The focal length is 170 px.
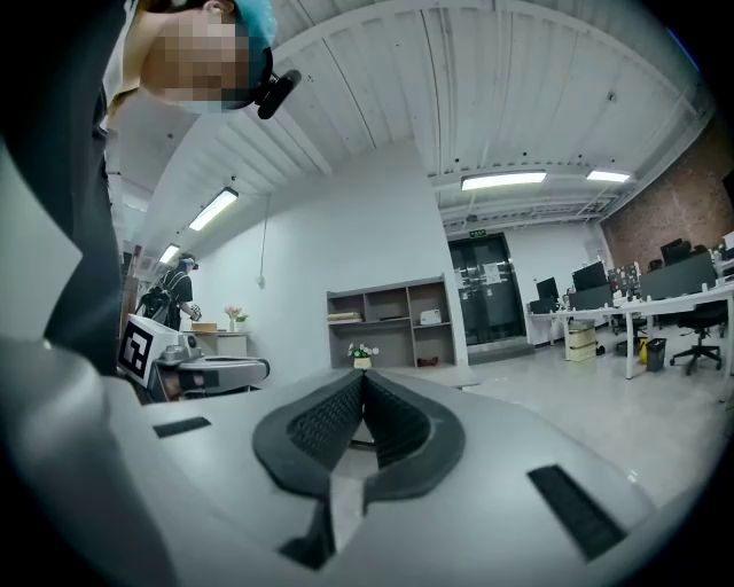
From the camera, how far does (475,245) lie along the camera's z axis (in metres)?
3.840

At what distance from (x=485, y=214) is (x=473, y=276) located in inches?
57.19

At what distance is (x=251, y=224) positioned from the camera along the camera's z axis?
2.213 meters

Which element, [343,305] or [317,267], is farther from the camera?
[317,267]

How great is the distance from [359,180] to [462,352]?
72.73 inches

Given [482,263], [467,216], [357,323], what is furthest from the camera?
[482,263]

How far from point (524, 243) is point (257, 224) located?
5.451 meters

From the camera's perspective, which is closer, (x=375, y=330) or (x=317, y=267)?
(x=375, y=330)

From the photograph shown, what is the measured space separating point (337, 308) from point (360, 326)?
245mm

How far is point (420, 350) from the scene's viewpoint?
3.911ft

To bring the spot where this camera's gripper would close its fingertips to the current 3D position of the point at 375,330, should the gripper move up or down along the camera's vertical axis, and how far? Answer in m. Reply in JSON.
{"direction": "down", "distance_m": 0.278}

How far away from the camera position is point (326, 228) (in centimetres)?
168.3

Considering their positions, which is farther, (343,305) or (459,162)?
(459,162)

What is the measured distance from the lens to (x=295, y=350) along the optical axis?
1572mm

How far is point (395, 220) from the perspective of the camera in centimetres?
144.3

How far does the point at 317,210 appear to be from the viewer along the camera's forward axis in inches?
70.10

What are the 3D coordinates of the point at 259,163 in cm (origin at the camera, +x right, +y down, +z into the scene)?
(-129.3, -154.3, 168.2)

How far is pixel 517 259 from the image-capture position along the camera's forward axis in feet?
10.781

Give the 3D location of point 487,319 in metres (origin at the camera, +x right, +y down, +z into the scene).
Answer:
(2.844, 0.718, 3.496)

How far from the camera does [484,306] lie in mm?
3570

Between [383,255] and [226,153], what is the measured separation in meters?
2.182

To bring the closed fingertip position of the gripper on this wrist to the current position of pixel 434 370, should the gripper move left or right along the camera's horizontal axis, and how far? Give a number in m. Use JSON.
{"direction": "right", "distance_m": 0.429}

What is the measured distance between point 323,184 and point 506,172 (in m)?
2.219

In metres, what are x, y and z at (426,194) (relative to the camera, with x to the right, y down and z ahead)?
(0.546, -0.836, 1.392)

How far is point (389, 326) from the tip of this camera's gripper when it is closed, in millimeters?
1231

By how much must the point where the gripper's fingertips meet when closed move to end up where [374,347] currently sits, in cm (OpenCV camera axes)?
(8.3, 41.2, 120.4)

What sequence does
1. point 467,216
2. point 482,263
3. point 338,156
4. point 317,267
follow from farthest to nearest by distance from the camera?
point 482,263, point 467,216, point 338,156, point 317,267
